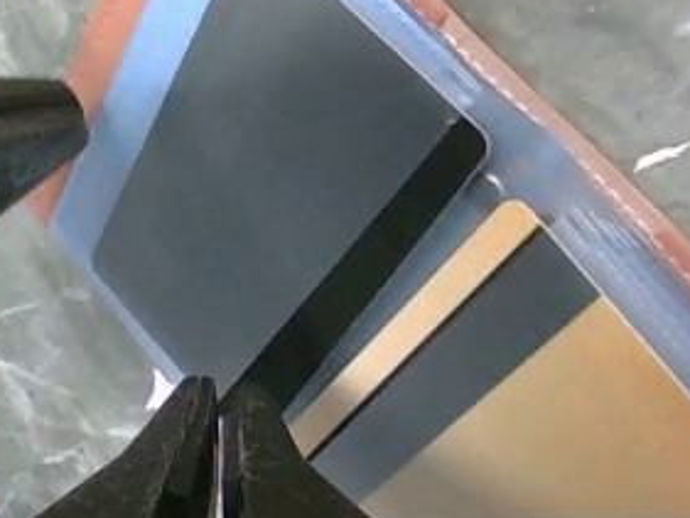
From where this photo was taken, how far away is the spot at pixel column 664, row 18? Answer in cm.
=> 13.0 cm or so.
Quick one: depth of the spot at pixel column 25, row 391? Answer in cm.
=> 25.9 cm, roughly.
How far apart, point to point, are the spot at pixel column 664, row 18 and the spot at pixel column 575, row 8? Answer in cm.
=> Best guess: 1.2 cm.
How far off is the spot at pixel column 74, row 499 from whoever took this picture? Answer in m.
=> Approximately 0.095 m.
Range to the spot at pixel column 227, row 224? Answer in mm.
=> Looks like 184 mm.
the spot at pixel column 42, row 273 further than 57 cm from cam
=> no
